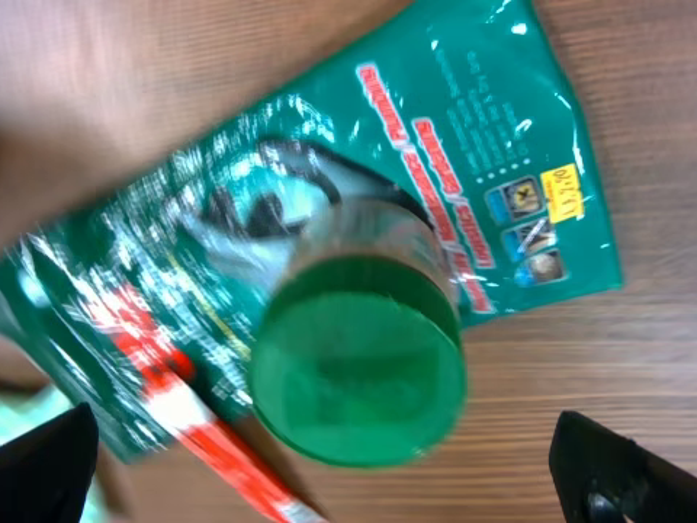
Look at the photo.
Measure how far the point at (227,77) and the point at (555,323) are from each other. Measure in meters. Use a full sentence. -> The Euclidean distance from the point at (227,77) to the point at (555,323) measures 0.185 m.
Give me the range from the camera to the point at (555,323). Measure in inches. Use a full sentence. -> The distance from the camera to the point at (555,323) is 9.0 in.
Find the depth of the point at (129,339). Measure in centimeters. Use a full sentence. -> Measured from the camera, the point at (129,339) is 23.2 cm away.
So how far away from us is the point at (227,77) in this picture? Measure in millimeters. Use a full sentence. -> From where the picture was taken, the point at (227,77) is about 191 mm away.
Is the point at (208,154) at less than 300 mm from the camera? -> yes
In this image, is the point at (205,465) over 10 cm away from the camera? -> yes
